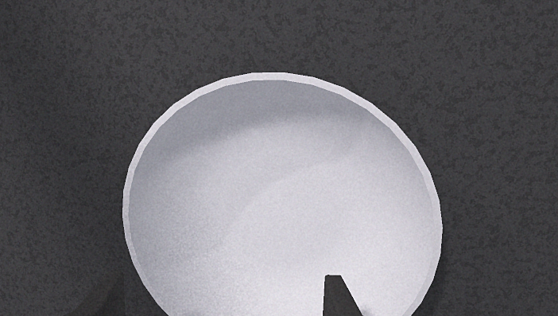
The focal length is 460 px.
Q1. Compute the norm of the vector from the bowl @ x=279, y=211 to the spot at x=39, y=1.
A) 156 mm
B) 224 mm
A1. A

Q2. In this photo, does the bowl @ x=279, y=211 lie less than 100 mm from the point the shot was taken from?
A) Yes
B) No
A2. B

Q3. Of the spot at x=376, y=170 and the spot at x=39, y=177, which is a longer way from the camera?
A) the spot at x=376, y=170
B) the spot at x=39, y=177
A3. B

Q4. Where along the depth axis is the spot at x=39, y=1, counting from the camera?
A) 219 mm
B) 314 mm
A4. A

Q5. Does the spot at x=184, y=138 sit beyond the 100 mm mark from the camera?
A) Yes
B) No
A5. A

